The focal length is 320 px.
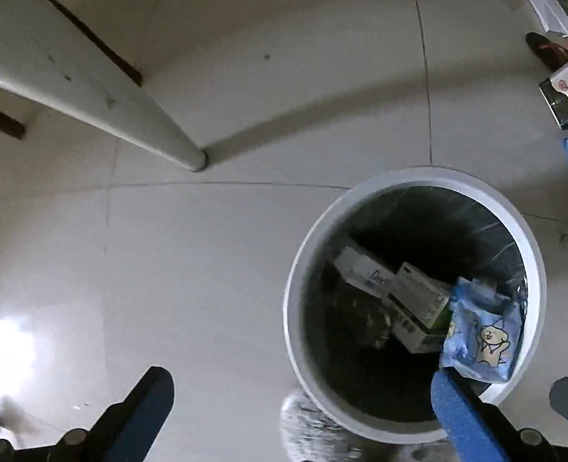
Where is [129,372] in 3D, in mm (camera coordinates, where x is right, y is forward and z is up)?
(-300, 518, -259)

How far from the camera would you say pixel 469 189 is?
23.1cm

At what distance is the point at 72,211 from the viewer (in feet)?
1.83

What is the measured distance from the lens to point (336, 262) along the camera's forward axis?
0.32m

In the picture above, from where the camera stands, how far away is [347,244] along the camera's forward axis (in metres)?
0.32

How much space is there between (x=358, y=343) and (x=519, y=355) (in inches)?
7.19

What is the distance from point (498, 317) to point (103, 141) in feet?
2.30

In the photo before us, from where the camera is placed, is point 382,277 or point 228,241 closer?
point 382,277

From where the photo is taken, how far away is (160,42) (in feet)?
1.87

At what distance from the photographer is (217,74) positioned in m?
0.55

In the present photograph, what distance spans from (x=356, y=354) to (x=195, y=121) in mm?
465

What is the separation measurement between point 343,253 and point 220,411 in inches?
15.07

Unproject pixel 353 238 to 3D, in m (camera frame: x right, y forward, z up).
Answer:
(0.074, 0.336, -0.008)

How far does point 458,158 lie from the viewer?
0.49 meters

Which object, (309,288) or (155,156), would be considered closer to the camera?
(309,288)

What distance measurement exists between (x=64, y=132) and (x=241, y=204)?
47.4cm

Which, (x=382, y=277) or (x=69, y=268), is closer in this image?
(x=382, y=277)

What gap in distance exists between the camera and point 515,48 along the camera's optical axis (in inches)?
19.69

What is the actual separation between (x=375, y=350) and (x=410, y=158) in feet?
1.06

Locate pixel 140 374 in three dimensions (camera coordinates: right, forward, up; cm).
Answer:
(-27.5, 51.5, -25.9)

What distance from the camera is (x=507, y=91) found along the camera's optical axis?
493mm
